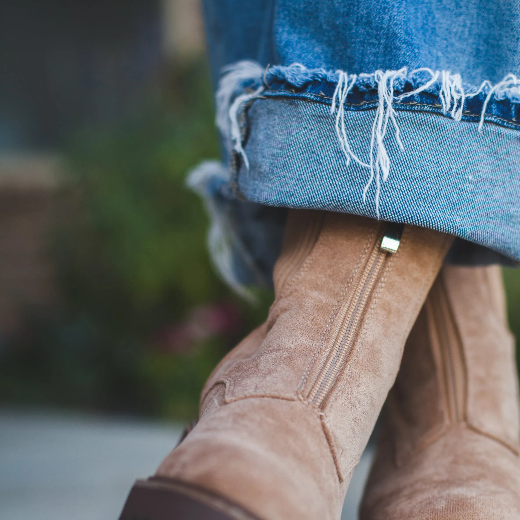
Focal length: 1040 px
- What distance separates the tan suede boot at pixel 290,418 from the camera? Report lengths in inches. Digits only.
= 19.0
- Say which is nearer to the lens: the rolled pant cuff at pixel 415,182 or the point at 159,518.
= point at 159,518
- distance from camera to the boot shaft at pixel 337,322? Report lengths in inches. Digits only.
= 20.3
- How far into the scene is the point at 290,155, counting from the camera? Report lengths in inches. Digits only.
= 20.3
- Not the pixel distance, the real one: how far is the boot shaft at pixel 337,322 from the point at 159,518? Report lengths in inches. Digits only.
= 5.6
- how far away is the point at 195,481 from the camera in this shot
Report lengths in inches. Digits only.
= 17.3
